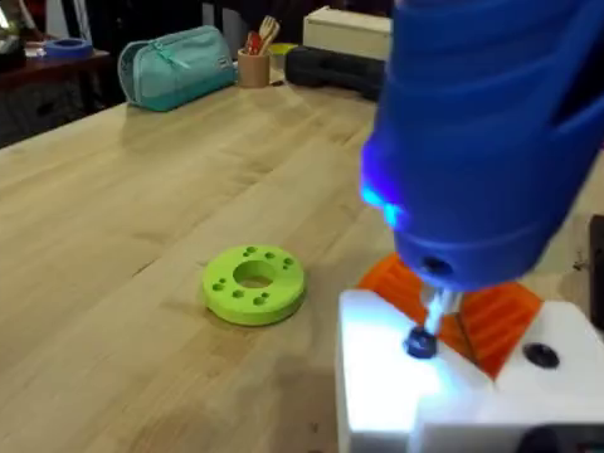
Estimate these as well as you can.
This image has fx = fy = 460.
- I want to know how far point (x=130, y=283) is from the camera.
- Point (x=130, y=283) sits 40.7 cm from the camera.
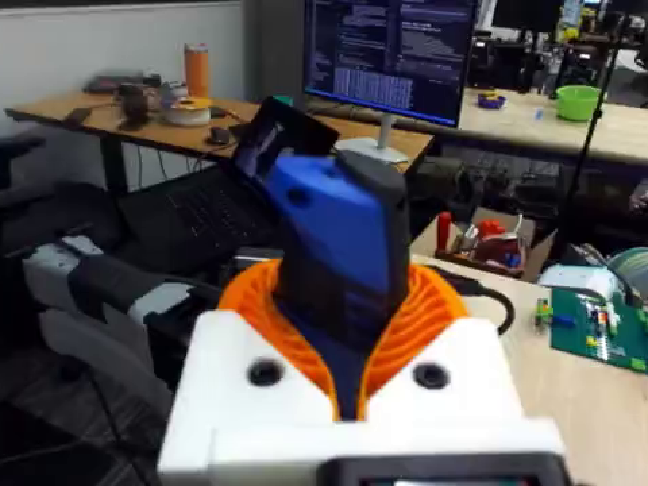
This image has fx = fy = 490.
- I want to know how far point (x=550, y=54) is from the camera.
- Point (x=550, y=54) sits 504.1 cm from the camera.
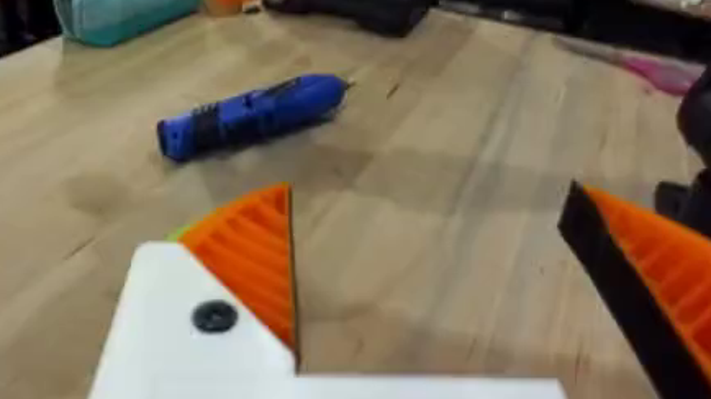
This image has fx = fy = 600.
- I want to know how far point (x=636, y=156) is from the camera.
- Point (x=636, y=156) sits 63.2 cm from the camera.
